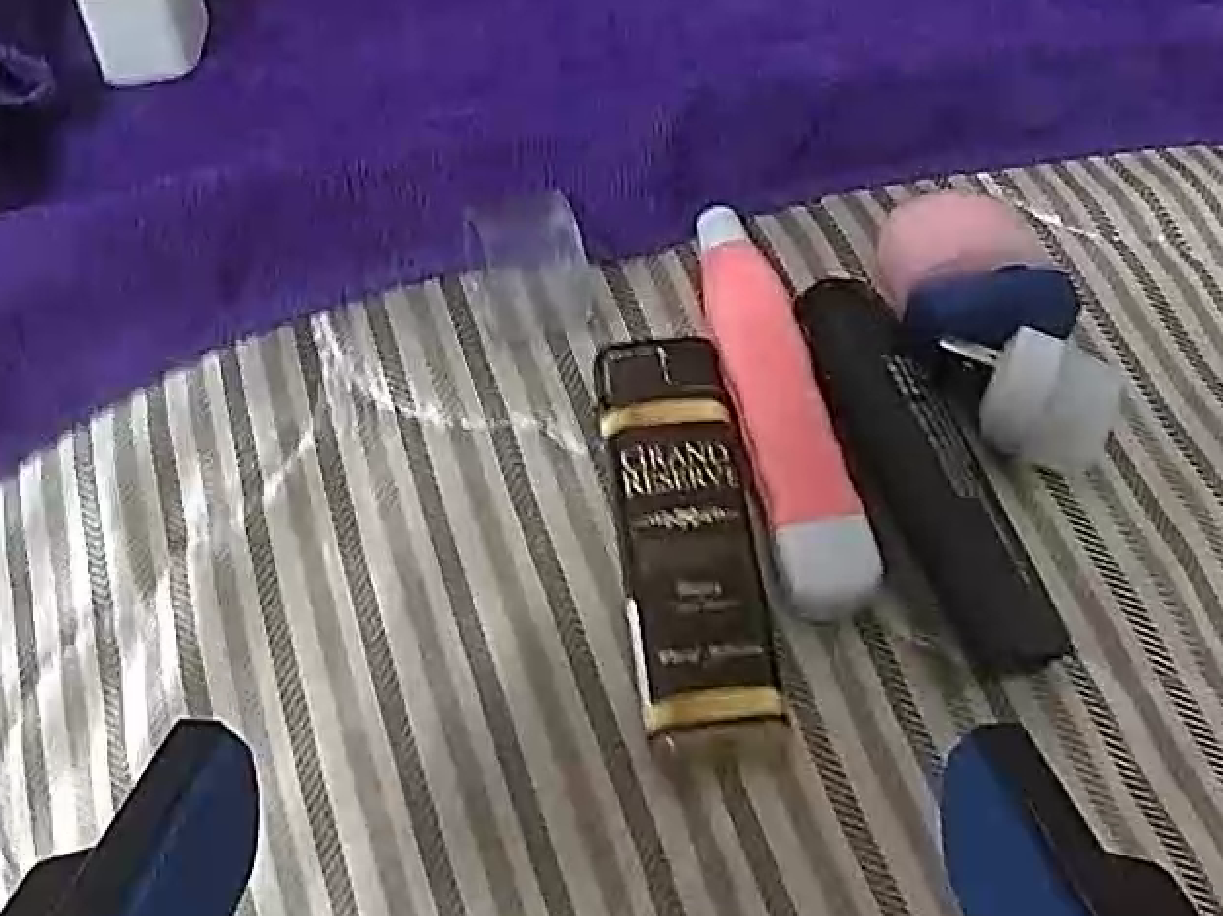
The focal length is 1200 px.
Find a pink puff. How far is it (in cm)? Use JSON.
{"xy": [952, 245], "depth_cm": 22.4}
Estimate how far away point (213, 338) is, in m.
0.228
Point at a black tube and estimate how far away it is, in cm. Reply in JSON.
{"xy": [921, 483], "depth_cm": 19.7}
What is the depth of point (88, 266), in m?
0.207
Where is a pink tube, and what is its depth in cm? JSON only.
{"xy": [788, 420], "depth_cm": 20.9}
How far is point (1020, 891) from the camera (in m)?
0.093
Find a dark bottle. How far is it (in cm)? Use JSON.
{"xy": [692, 557], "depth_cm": 19.5}
